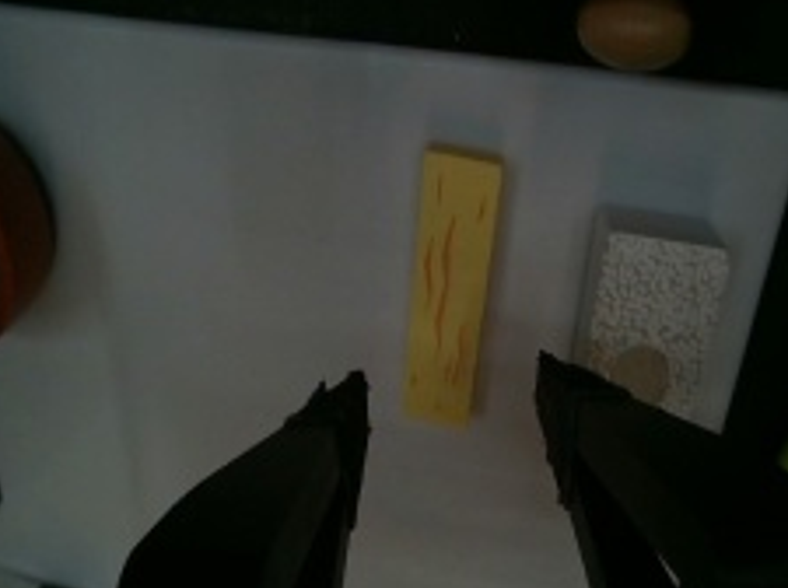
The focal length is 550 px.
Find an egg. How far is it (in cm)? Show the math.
Pixel: (457, 285)
Edge pixels: (416, 283), (489, 290)
Span in pixels = sqrt((489 - 416)**2 + (290 - 283)**2) = 73 px
Physical span ~ 2.6 cm
Distance = focal length * physical span / span in pixels = 550 * 2.6 / 73 = 19.6 cm
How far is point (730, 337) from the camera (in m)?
0.19
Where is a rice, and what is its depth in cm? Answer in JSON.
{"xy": [653, 292], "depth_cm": 17.0}
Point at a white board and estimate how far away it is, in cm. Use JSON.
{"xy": [222, 194], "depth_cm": 20.7}
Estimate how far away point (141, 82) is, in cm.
19.9
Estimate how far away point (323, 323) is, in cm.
21.7
